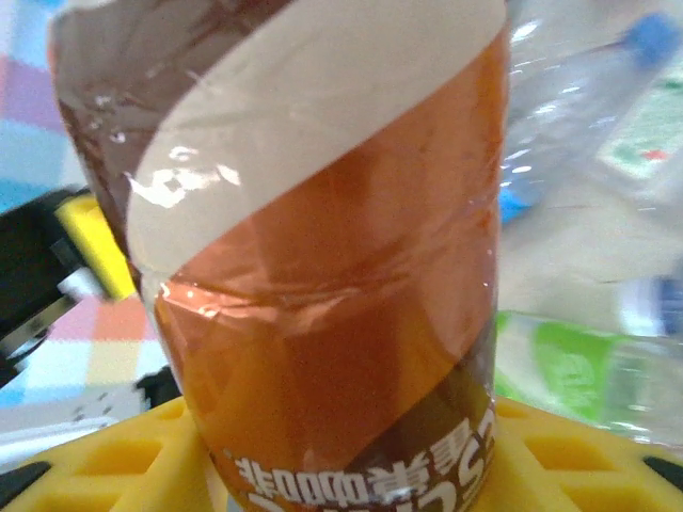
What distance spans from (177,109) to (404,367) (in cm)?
3.9

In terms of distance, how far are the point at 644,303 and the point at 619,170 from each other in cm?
7.0

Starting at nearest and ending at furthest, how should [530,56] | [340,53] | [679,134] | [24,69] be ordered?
[340,53]
[679,134]
[530,56]
[24,69]

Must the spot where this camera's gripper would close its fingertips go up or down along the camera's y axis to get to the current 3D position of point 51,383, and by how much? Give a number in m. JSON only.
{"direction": "down", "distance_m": 0.188}

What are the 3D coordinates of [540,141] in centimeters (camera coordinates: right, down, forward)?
(13.1, -7.5, 26.8)

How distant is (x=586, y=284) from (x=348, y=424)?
0.277 metres

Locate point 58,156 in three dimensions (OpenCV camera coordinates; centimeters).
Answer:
(-44.4, -16.2, 66.2)

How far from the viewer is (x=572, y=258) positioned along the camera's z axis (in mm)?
285

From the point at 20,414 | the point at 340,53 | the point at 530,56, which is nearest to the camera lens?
the point at 340,53

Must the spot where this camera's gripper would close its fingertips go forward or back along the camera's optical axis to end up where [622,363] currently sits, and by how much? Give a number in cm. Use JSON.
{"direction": "forward", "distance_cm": 11.6}

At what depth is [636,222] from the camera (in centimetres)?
25.8

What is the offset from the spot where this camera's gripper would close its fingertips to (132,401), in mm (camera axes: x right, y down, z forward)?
(-243, 136, 400)

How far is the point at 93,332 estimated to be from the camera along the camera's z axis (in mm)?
754

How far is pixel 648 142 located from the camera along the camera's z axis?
0.205 meters

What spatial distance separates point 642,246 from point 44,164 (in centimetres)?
77.5

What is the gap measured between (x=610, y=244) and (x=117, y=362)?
817mm

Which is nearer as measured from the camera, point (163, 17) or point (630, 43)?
point (163, 17)

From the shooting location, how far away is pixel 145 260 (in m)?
0.053

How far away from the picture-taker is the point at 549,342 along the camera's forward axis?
0.772 ft

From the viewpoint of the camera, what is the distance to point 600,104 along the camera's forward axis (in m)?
0.253

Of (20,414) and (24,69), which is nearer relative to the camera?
(20,414)

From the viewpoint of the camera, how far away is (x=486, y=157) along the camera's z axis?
5.1 centimetres

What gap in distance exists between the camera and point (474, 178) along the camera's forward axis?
0.166 ft

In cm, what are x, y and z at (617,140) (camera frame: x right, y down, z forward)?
(14.7, -6.1, 21.7)

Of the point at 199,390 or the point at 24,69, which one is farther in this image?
the point at 24,69

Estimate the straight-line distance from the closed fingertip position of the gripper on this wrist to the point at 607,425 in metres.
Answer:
0.186

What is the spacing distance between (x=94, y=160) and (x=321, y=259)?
0.102ft
